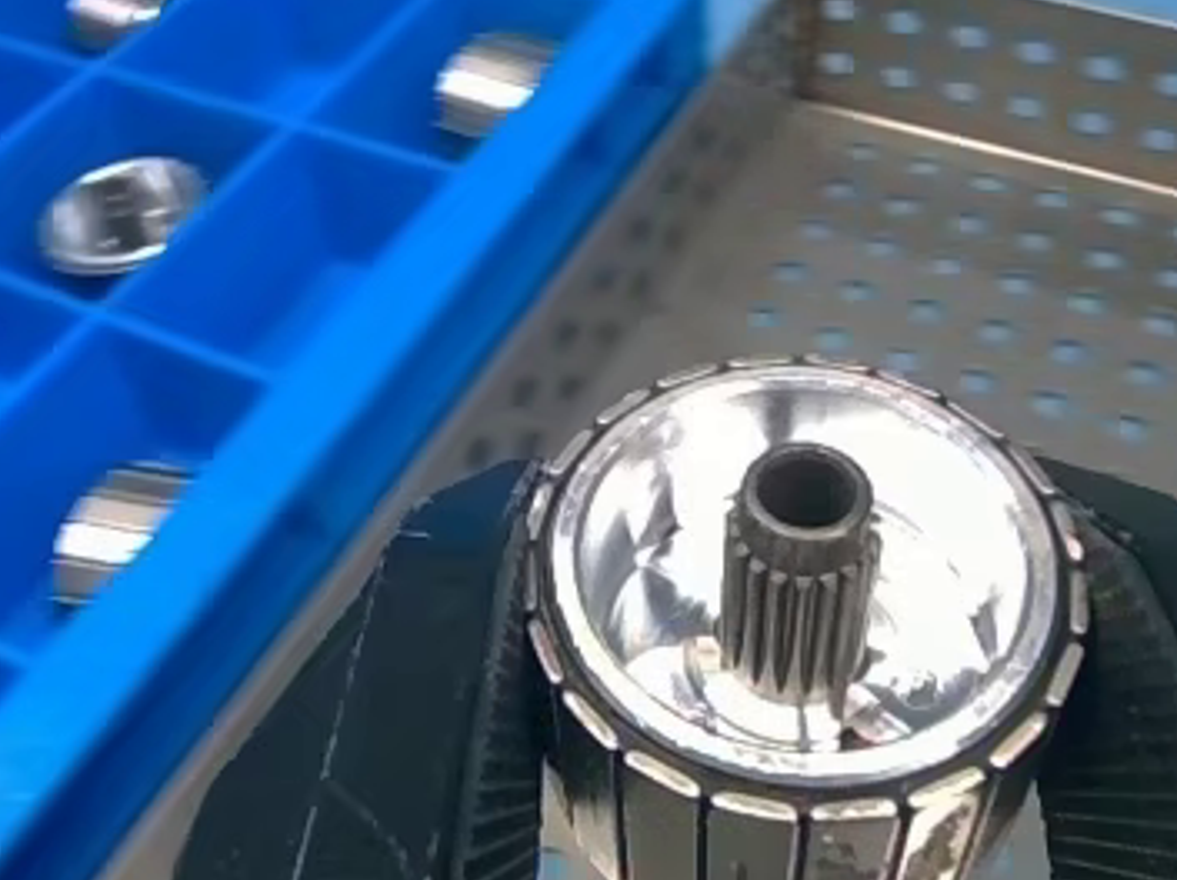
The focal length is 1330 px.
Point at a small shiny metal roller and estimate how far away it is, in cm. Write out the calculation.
Position in the image: (798, 658)
Edge pixels: (538, 658), (1081, 658)
Size in pixels = 1081 − 538 = 543 px
True size ≈ 3.2 cm
Distance = focal length × true size / size in pixels = 1330 × 3.2 / 543 = 7.8 cm
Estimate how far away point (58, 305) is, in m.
0.24
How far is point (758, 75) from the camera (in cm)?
31.3
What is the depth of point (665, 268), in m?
0.29
